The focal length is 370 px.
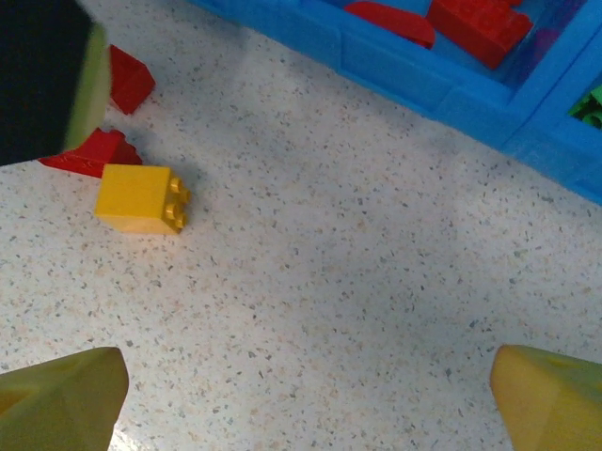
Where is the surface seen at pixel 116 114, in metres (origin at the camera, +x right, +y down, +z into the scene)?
(-0.130, -0.081, 0.256)

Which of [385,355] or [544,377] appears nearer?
[544,377]

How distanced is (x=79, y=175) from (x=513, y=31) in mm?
305

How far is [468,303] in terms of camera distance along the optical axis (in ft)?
0.707

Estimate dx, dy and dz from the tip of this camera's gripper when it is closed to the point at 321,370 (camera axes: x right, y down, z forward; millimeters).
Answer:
(9, 45, 112)

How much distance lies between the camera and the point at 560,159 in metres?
0.189

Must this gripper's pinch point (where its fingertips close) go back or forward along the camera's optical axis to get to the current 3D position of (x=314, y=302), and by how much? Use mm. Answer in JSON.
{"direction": "forward", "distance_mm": 124}

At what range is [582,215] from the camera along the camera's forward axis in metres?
0.231

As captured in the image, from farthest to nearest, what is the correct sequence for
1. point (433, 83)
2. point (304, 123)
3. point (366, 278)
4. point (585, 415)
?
point (304, 123)
point (366, 278)
point (433, 83)
point (585, 415)

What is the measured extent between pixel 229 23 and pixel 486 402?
12.10 inches

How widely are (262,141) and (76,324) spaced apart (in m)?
0.160

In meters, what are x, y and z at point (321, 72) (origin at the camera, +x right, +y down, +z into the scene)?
(0.014, -0.113, 0.265)

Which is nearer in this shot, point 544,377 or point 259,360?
point 544,377

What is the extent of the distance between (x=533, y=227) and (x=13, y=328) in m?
0.320

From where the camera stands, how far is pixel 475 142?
247 millimetres

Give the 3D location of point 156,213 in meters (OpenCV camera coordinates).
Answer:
(-0.079, -0.008, 0.200)

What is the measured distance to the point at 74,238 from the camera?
22.9cm

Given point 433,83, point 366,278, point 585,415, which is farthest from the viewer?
point 366,278

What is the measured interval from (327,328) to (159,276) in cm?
10.5

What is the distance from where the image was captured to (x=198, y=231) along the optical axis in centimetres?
23.0

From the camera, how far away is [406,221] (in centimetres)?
23.1

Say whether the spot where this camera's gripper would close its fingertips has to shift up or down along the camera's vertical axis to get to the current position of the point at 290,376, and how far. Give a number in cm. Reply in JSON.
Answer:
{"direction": "down", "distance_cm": 4.7}

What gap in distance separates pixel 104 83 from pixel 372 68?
0.488 ft

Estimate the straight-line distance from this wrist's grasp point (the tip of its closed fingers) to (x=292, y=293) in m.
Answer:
0.126

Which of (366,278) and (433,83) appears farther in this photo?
(366,278)

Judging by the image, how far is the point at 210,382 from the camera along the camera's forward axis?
0.669ft

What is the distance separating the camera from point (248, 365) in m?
0.207
